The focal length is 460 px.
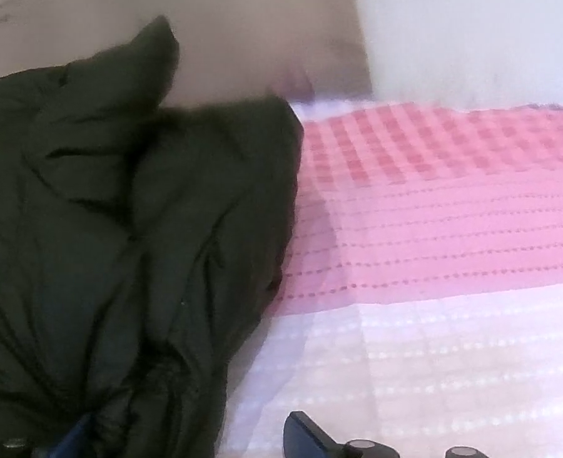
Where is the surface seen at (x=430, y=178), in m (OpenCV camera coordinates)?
(0.111, -0.040, 0.337)

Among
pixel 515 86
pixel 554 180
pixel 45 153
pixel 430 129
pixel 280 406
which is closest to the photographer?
pixel 280 406

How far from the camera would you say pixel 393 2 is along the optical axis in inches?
17.91

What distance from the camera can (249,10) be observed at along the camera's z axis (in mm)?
459

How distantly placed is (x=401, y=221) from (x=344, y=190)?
2.50 inches

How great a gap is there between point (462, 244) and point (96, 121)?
0.208 metres

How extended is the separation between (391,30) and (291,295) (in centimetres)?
36.2

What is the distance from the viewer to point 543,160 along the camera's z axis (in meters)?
0.337

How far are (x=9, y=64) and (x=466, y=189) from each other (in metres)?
0.529

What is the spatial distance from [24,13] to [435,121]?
0.472m

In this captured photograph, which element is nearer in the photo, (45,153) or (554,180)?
(45,153)

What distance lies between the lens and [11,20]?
1.514ft

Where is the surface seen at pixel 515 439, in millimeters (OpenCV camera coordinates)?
(88, 70, 142)

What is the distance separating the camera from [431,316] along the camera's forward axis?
8.14 inches

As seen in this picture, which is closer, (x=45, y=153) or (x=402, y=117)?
(x=45, y=153)

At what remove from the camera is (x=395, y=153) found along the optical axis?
39.0 cm

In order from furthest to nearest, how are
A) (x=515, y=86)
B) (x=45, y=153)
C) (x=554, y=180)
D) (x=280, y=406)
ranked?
(x=515, y=86) > (x=554, y=180) > (x=45, y=153) > (x=280, y=406)

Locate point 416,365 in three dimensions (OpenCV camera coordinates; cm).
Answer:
(5.7, 5.4, 18.3)

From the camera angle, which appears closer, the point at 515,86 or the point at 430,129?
the point at 430,129

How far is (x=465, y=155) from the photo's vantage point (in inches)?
14.33

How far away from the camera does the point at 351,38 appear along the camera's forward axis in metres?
0.478

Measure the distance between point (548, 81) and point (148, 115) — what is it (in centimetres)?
45.7

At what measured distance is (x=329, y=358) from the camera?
7.65 inches
